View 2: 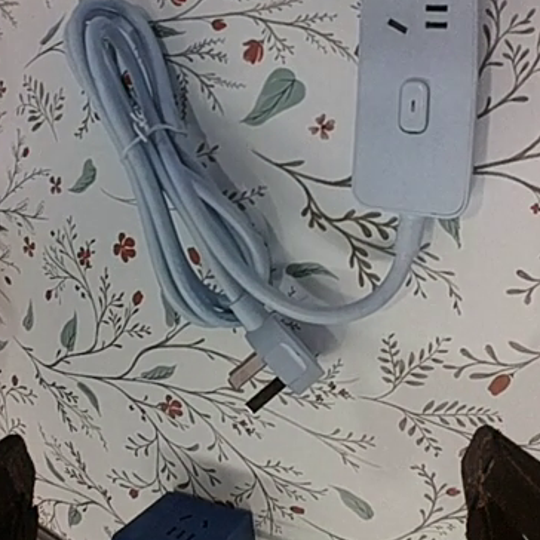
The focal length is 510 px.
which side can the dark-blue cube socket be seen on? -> left
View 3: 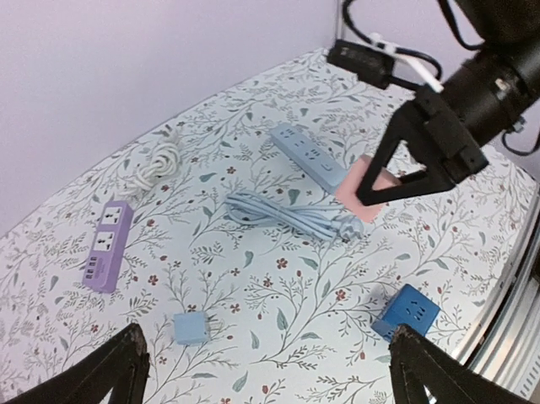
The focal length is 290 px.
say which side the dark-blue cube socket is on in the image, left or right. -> right
